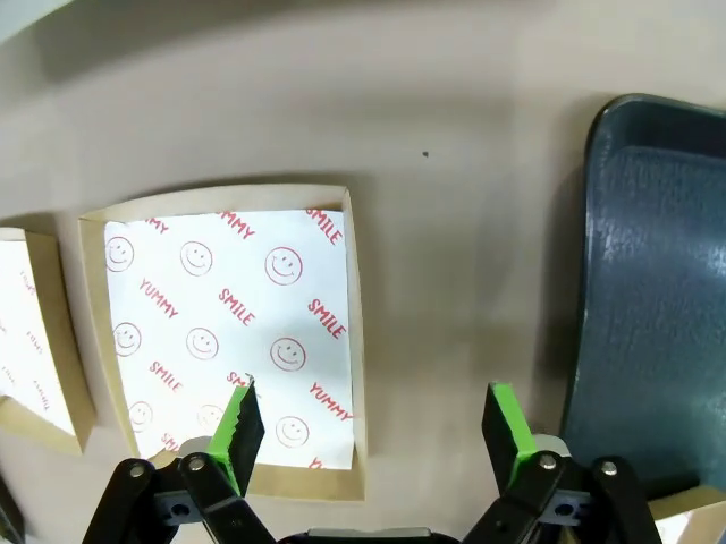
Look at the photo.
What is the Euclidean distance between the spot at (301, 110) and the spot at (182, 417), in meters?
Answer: They're about 0.173 m apart.
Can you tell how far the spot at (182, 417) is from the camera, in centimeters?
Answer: About 20.6 cm.
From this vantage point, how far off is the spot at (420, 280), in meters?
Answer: Around 0.181 m.
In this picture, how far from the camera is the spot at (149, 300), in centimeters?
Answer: 19.3 cm from the camera.
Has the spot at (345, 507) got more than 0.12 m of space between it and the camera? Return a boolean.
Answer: true
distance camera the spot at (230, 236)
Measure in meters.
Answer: It's about 0.182 m away.
